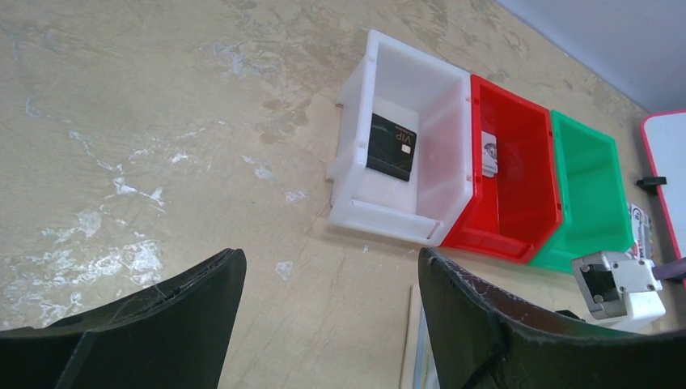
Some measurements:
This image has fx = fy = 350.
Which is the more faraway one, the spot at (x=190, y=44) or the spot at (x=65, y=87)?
The spot at (x=190, y=44)
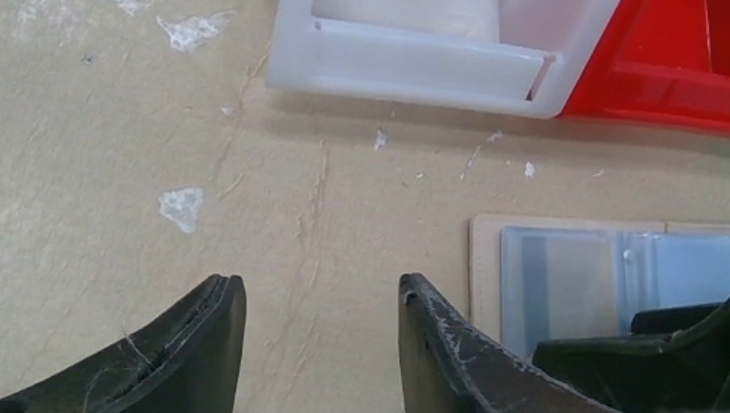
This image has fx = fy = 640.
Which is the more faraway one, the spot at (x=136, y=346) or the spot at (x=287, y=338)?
The spot at (x=287, y=338)
